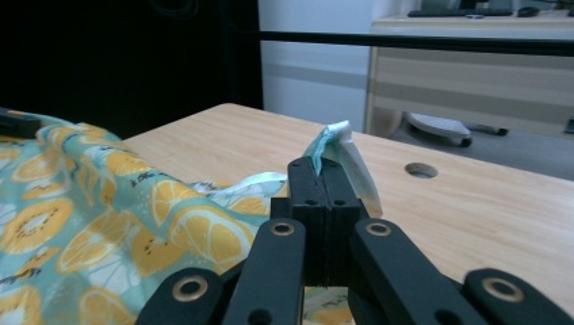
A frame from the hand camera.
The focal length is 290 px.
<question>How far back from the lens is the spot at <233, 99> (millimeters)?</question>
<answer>1744 millimeters</answer>
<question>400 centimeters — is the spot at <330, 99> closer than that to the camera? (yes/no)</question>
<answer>Yes</answer>
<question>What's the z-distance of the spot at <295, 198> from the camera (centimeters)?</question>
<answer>8.6 centimeters</answer>
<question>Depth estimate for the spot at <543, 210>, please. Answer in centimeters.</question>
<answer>37.1 centimeters</answer>
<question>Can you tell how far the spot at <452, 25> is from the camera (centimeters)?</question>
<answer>118.6 centimeters</answer>
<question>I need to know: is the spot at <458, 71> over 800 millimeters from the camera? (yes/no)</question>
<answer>Yes</answer>
